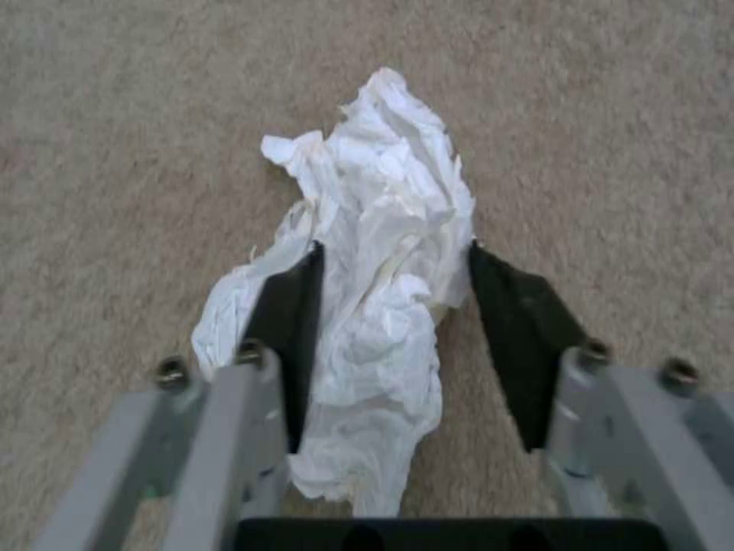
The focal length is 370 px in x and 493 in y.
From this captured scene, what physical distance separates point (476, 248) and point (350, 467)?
0.207ft

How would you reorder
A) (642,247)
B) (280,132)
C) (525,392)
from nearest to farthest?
(525,392)
(642,247)
(280,132)

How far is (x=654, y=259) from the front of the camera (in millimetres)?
128

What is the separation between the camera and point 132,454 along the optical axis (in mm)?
62

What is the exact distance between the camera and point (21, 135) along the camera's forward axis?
0.17 m

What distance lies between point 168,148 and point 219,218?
0.04 metres

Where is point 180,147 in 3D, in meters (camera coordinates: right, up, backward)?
(-0.082, 0.043, -0.162)

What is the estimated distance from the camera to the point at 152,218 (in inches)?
6.12

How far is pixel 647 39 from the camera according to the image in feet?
0.48

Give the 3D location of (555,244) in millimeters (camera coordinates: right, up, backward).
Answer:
(68, 9, -134)

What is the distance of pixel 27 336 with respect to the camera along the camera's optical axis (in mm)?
151

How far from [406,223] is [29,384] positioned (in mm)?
156

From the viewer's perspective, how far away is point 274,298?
0.312 ft

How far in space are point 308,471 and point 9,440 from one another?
0.13 meters

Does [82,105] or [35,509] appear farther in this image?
[82,105]

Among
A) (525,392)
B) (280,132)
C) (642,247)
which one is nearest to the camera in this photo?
(525,392)

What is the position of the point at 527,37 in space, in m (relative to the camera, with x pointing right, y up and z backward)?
(0.067, 0.074, -0.153)

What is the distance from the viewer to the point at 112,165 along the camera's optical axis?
16.4cm

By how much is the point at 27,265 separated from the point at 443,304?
0.17 meters

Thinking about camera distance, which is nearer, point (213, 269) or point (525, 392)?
point (525, 392)

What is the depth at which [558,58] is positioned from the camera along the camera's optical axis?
0.491ft

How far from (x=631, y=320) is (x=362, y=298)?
0.299 ft

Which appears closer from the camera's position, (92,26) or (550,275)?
(550,275)
